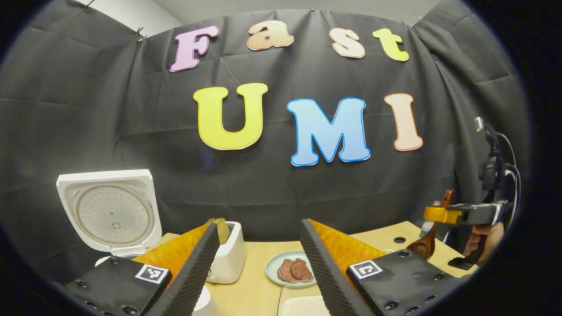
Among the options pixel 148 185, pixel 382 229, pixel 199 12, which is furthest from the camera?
pixel 199 12

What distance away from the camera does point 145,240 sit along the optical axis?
35.5 cm

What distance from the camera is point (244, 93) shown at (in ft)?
2.60

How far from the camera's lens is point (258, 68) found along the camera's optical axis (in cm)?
79.6

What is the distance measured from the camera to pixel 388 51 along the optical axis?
68.1 cm

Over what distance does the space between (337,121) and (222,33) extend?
857 millimetres

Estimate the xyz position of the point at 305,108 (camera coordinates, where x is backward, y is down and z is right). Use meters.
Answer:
(-0.784, -0.248, 0.113)

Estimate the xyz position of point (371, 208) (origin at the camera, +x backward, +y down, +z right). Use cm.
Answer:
(-77.1, 27.4, 43.5)

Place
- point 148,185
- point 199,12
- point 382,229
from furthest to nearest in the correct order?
point 199,12
point 382,229
point 148,185

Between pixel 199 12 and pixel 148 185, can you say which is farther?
pixel 199 12

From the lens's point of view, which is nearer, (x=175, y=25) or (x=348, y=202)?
(x=348, y=202)

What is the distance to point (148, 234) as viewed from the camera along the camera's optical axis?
0.36 metres

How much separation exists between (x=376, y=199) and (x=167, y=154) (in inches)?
41.10

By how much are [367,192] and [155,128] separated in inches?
43.72

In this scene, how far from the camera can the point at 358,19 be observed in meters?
0.71

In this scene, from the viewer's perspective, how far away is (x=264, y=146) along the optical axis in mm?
806

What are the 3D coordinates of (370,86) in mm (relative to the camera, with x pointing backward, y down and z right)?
(-739, -369, 439)

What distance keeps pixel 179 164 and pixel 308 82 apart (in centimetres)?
77.0

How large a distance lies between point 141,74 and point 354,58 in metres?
1.24

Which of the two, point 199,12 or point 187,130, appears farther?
point 199,12

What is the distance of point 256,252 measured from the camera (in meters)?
0.67

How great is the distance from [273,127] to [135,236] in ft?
2.31

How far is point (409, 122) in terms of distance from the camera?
718mm
